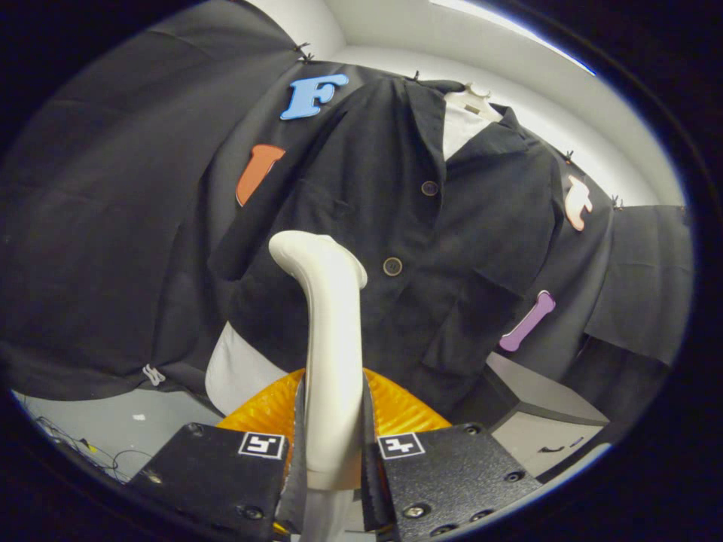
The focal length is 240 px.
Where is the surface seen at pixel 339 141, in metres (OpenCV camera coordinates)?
(-0.026, -0.205, 0.289)

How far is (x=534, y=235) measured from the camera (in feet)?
0.954

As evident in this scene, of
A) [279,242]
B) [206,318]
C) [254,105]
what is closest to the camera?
[279,242]

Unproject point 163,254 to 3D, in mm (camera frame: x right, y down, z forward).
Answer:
(-722, -76, 667)

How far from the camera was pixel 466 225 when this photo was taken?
11.25 inches

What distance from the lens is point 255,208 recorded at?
1.011 feet

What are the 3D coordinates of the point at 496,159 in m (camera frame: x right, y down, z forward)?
(0.210, -0.191, 0.287)

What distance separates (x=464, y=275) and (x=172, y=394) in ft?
5.244

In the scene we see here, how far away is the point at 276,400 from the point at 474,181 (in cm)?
35.0

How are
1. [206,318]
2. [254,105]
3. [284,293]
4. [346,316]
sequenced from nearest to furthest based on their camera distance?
1. [346,316]
2. [284,293]
3. [254,105]
4. [206,318]

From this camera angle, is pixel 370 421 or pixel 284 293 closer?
pixel 370 421

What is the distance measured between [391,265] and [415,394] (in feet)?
0.639

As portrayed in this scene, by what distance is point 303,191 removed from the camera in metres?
0.283

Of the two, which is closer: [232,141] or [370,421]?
[370,421]

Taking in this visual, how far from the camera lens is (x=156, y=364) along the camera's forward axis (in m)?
0.844

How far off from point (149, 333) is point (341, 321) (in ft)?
3.805

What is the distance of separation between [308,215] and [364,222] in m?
0.068

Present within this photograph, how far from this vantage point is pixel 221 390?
0.874 feet

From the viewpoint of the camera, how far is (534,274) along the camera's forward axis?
0.286 metres

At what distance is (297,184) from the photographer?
291 millimetres

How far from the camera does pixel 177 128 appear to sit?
0.454 metres

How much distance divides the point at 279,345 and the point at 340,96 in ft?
3.347

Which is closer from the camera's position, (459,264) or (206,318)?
(459,264)
